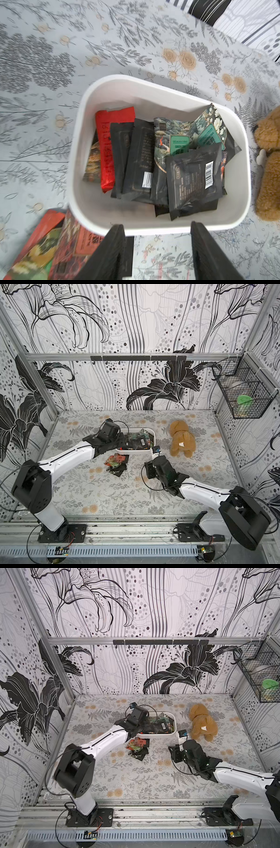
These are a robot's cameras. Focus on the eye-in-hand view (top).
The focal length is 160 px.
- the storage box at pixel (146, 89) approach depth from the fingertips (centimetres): 15
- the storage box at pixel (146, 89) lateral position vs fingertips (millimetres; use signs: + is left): +11
